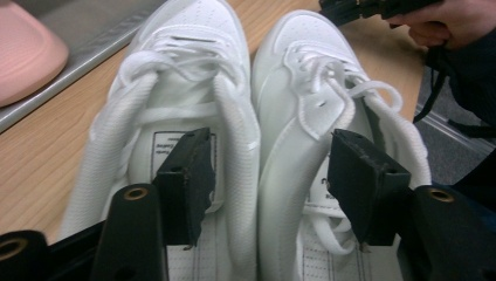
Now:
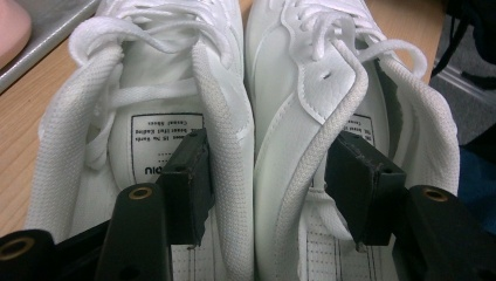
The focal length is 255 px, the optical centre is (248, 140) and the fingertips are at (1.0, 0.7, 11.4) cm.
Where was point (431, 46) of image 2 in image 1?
[413, 92]
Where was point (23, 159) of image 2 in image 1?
[44, 170]
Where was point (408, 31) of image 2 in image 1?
[393, 78]
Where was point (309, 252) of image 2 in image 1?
[305, 266]
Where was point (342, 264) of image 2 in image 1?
[335, 278]
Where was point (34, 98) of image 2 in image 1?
[60, 117]
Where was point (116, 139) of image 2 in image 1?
[138, 152]
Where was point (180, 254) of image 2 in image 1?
[176, 255]
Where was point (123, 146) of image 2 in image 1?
[144, 158]
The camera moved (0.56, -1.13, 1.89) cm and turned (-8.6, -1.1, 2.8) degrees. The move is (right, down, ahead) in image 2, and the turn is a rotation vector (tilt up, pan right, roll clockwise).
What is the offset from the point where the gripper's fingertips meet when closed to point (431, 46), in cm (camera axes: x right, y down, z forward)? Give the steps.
In image 1: (413, 92)
Lens distortion: small
Without the rotation = (413, 92) rotated by (8.6, 1.1, -2.8) degrees = (424, 41)
Parallax in x = 424 - 431 = -7 px, too small to triangulate
Estimated depth: about 25.9 cm
Right of the camera: about 18.8 cm
Down from the camera: about -9.7 cm
From the fingertips = (right, down, depth) - fingertips = (18.8, -9.7, 25.9) - (1.0, 0.7, 11.4) = (17.8, -10.4, 14.5) cm
Between the fingers? no
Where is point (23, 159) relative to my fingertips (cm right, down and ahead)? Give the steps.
In image 1: (44, 170)
Lens distortion: small
Without the rotation = (44, 170) rotated by (8.6, 1.1, -2.8) degrees = (54, 141)
Parallax in x = 54 - 23 = 31 px
Pixels from centre = 54 - 248 = -194 px
Depth = (focal length * move right - pixels from centre * move ahead) / parallax = (255 * 0.56 - (-194) * 1.89) / 31 = (142.8 - (-366.66)) / 31 = 509.46 / 31 = 16.4 cm
Right of the camera = (x - centre x) * depth / focal length = (23 - 248) * 16.4 / 255 = -14.5 cm
Down from the camera = (y - centre y) * depth / focal length = (159 - 140) * 16.4 / 255 = 1.2 cm
From the fingertips = (right, down, depth) - fingertips = (-14.5, 1.2, 16.4) - (1.0, 0.7, 11.4) = (-15.5, 0.5, 5.0) cm
Between the fingers? no
